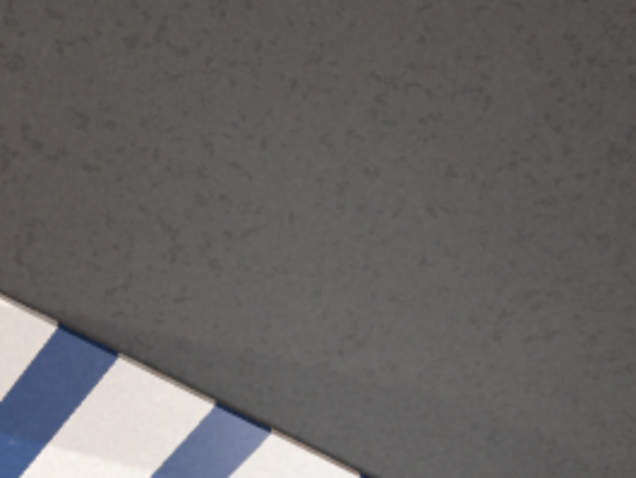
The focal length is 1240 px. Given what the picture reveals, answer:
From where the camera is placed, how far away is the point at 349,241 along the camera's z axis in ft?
1.20

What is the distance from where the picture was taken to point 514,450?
42.1cm

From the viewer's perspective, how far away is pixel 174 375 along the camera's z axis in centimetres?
39.1

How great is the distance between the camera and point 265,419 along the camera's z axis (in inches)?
15.93
